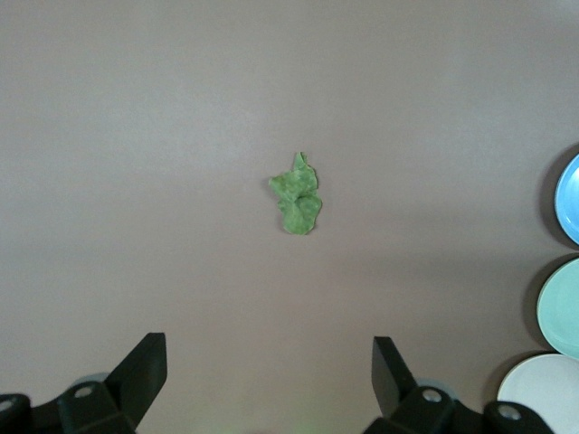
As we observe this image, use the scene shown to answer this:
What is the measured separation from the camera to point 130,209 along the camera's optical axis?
0.639 m

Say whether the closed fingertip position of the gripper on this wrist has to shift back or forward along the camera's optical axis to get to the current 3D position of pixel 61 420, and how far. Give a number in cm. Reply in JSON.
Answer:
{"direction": "back", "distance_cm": 6.8}

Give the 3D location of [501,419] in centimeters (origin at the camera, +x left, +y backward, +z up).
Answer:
(-5.6, -9.3, -5.3)

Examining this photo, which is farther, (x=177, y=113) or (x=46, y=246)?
(x=46, y=246)

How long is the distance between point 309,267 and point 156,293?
0.969 feet

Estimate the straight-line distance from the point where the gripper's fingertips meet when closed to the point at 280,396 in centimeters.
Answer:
58.9

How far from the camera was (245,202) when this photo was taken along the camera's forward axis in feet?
2.062

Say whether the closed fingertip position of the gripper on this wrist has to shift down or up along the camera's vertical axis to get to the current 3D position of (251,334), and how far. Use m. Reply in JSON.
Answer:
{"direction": "down", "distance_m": 0.153}

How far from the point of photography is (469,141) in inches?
23.43

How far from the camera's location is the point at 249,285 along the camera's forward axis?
0.651m

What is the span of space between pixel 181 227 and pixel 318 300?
11.27 inches

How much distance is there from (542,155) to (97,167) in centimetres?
78.1

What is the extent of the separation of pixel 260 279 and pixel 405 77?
43.4 cm

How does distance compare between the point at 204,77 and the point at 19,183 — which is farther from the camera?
the point at 19,183

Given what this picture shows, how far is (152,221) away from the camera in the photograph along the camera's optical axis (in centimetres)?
64.1

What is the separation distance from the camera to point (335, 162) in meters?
0.611

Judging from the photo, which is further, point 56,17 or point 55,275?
point 55,275

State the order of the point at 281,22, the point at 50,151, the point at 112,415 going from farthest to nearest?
1. the point at 50,151
2. the point at 281,22
3. the point at 112,415

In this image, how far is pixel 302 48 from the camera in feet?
1.918

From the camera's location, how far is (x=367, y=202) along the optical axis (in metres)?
0.619

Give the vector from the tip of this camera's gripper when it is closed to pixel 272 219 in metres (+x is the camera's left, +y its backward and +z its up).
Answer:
(0.025, -0.467, 0.065)

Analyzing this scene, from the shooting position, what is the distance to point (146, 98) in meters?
0.608

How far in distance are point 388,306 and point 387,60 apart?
431 millimetres

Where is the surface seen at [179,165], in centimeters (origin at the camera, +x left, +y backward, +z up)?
(20.1, -62.3, 10.0)

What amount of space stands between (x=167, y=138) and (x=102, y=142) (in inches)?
4.71

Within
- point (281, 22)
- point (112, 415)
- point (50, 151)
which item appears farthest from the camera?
point (50, 151)

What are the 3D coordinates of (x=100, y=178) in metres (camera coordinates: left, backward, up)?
(0.348, -0.633, 0.077)
